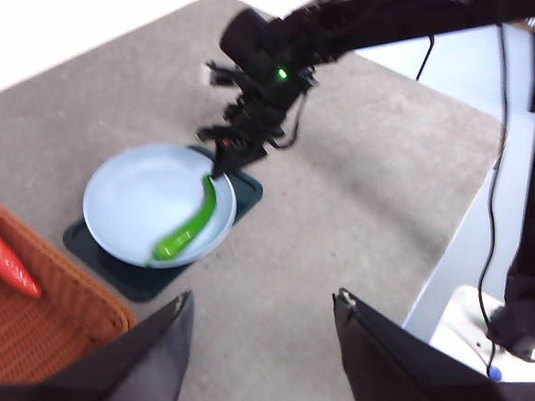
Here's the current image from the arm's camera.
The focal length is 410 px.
The brown woven wicker basket at column 24, row 338 stays put; if you carried the glossy green pepper there, would you move it right or left across the image? -> left
On screen, is the brown woven wicker basket at column 24, row 338 positioned down or up compared with the glossy green pepper? -> down
